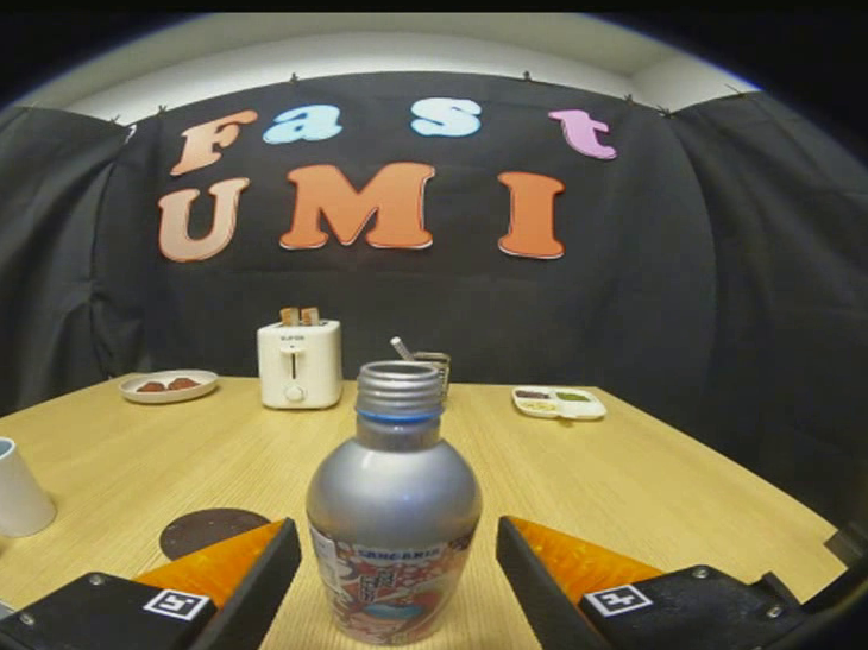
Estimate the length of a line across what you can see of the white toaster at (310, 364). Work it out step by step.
Real span ≈ 15.4 cm
Opposite edges: (258, 367), (340, 363)
Span in pixels = √((340 - 258)² + (367 - 363)²) = 82 px
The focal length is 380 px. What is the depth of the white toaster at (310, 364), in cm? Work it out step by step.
Depth = focal length · real span / span in pixels = 380 · 15.4 / 82 = 71.4 cm
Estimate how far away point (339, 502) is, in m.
0.141
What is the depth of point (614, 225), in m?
0.792
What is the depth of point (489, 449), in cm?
51.1
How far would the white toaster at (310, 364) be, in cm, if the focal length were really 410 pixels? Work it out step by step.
Depth = focal length · real span / span in pixels = 410 · 15.4 / 82 = 77.0 cm
